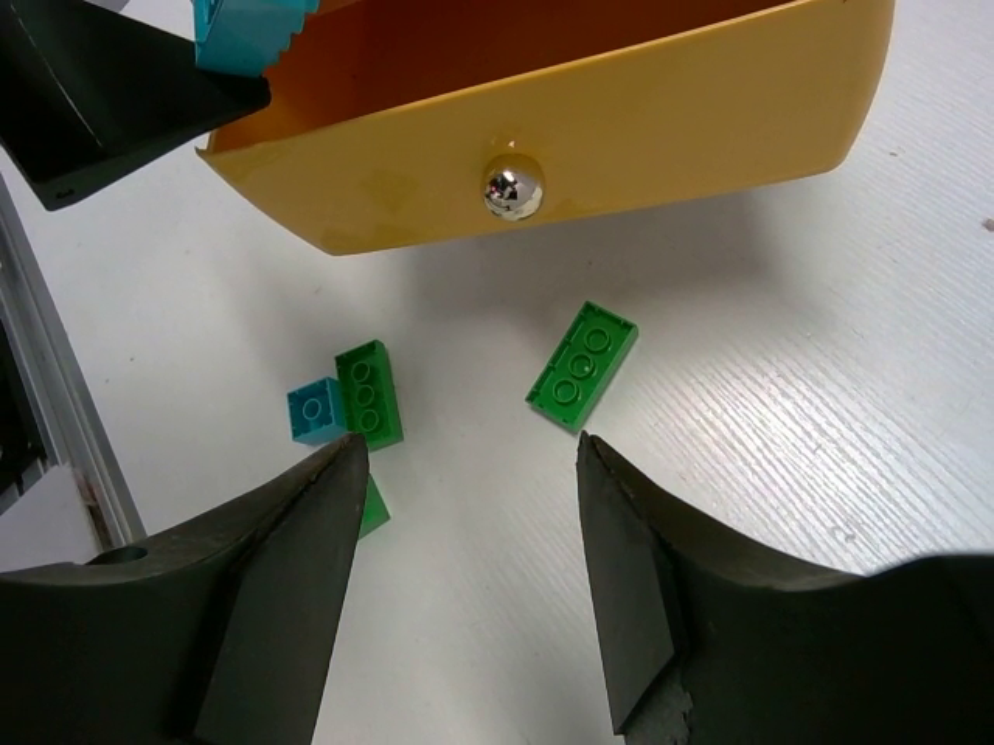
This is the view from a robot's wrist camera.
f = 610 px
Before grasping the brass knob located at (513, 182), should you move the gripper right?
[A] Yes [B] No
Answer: A
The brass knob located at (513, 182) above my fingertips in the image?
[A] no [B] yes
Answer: B
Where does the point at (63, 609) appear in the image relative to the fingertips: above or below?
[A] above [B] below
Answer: B
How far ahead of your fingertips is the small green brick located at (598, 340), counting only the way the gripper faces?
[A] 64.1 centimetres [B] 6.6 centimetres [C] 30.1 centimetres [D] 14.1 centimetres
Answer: D
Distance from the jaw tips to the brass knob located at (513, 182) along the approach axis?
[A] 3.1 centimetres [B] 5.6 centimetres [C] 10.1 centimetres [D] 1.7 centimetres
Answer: C
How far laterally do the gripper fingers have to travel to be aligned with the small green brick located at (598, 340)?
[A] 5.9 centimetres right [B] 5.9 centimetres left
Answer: A
